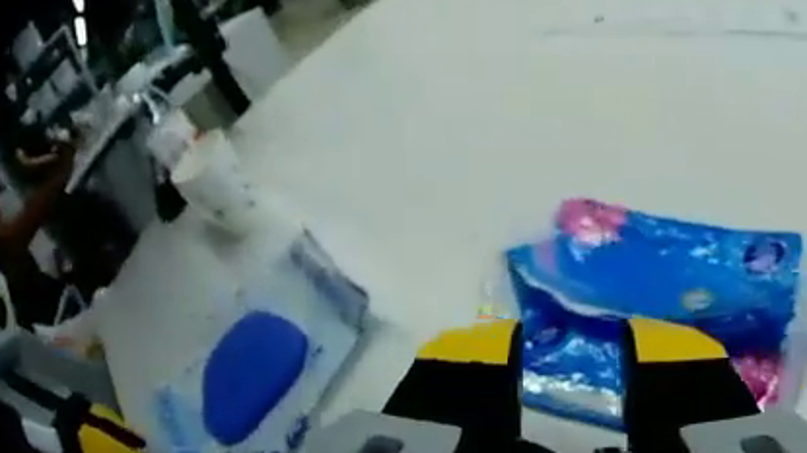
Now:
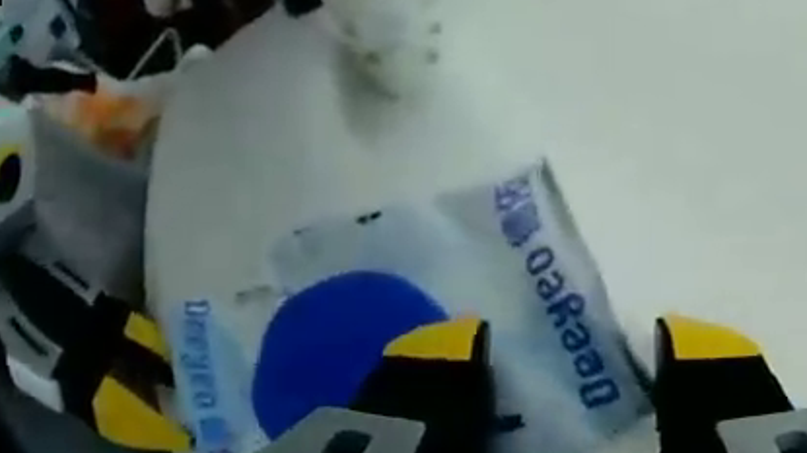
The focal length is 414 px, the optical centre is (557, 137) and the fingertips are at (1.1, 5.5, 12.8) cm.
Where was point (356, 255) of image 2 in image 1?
[239, 309]
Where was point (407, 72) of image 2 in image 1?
[240, 217]
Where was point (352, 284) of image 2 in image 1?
[240, 323]
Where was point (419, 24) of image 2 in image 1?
[236, 187]
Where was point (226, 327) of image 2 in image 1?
[182, 393]
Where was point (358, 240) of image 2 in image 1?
[238, 302]
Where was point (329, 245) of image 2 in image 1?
[225, 313]
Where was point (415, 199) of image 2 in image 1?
[262, 275]
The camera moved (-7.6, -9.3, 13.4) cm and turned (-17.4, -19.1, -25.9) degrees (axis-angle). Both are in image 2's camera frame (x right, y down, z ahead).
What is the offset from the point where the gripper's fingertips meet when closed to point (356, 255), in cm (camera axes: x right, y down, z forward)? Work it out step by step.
Match in image 1: (239, 309)
Lens distortion: significant, but it mostly cancels in the depth
With the camera's turn undone = (239, 309) rotated by (17.4, 19.1, 25.9) degrees = (414, 65)
Disparity in y = 65 − 255 = -190 px
Pixels from centre = 65 − 137 = -72 px
Depth = (focal length × move down − pixels from centre × move ahead) / disparity = (414 × (-9.3) − (-72) × 13.4) / (-190) = (-3850.2 − (-964.8)) / (-190) = -2885.4 / (-190) = 15.2 cm
Right of the camera ≈ -8.3 cm
Down from the camera ≈ 4.9 cm
Offset = (right, down, depth) − fingertips = (-8.3, 4.9, 15.2) − (1.1, 5.5, 12.8) = (-9.4, -0.6, 2.4) cm
Between the fingers? no
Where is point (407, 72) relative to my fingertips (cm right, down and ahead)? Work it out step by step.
Match in image 1: (240, 217)
Lens distortion: too large to triangulate
Estimated depth ≈ 20.5 cm
Right of the camera ≈ -7.9 cm
Down from the camera ≈ -3.4 cm
Offset = (right, down, depth) − fingertips = (-7.9, -3.4, 20.5) − (1.1, 5.5, 12.8) = (-9.0, -8.9, 7.7) cm
Between the fingers? no
